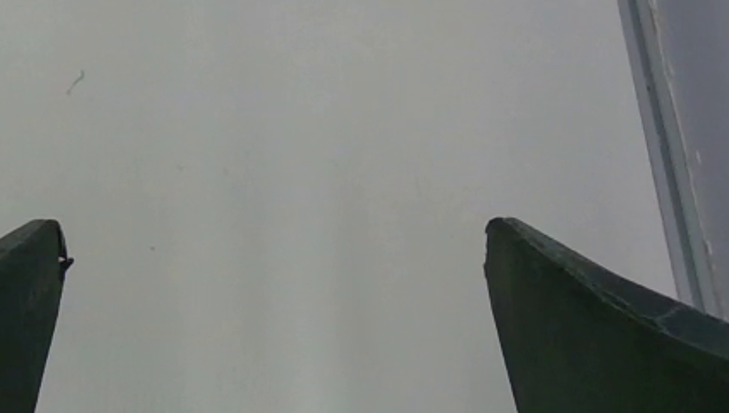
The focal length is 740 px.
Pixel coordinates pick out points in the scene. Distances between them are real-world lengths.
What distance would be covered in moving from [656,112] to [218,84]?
0.297m

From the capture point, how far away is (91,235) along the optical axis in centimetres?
39.8

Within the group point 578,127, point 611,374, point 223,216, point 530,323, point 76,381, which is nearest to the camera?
point 611,374

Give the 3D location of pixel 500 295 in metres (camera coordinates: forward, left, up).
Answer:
(0.146, -0.025, -0.017)

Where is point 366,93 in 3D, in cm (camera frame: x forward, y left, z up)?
(46.3, 0.0, 7.1)

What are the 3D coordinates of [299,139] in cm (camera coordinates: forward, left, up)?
(44.4, 4.0, 4.1)

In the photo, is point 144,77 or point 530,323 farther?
point 144,77

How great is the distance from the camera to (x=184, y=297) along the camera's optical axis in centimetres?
40.2

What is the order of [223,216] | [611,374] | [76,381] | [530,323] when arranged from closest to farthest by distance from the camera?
[611,374], [530,323], [76,381], [223,216]

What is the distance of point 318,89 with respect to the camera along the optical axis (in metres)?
0.456

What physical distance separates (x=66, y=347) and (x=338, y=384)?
0.146 meters

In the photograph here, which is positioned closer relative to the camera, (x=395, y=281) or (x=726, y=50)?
(x=395, y=281)

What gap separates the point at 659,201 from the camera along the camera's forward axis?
1.619 feet

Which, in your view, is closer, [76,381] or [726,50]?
[76,381]

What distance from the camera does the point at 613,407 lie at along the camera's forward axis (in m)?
0.100

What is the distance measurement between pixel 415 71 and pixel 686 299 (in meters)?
0.218

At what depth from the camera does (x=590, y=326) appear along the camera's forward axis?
0.105m

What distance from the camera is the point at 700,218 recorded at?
19.87 inches

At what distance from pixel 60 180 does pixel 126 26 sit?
0.347 feet

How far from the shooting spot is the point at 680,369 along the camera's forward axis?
83 mm

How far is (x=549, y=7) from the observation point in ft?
1.688

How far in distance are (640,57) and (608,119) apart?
2.60 inches

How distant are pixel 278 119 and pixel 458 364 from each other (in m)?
0.175
